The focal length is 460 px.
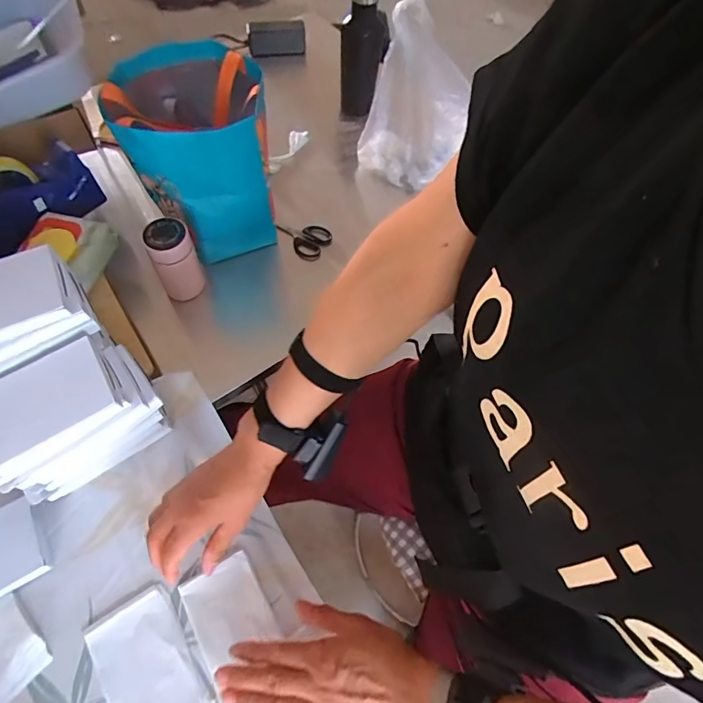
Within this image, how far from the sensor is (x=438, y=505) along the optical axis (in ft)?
1.40

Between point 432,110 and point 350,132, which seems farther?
point 350,132

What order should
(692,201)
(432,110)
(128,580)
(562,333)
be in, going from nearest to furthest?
1. (692,201)
2. (562,333)
3. (128,580)
4. (432,110)

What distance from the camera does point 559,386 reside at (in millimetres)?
238

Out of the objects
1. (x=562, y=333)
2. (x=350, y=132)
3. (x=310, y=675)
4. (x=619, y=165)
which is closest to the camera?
(x=619, y=165)

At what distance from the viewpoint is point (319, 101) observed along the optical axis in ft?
3.80

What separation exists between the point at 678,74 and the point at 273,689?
509 mm

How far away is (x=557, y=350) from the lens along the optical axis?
0.24 m

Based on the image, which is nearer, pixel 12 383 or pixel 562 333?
pixel 562 333

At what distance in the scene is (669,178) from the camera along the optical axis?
0.598 feet

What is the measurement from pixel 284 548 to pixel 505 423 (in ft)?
1.14

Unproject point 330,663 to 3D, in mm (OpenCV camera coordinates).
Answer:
(-21, 275, 417)

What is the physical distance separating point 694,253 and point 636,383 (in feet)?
0.19

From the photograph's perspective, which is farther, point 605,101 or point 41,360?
point 41,360

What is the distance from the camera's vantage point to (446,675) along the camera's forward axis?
1.310ft

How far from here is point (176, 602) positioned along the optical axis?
485mm

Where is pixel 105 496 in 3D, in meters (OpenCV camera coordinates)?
(-0.291, 0.170, 0.529)

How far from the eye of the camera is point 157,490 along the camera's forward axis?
54.0 centimetres

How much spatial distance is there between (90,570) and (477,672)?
1.314ft

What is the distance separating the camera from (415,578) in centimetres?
58.4

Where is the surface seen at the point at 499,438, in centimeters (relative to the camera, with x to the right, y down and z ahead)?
(9.2, 5.4, 29.8)

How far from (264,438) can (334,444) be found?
7.0 centimetres

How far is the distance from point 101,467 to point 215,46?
1.972ft
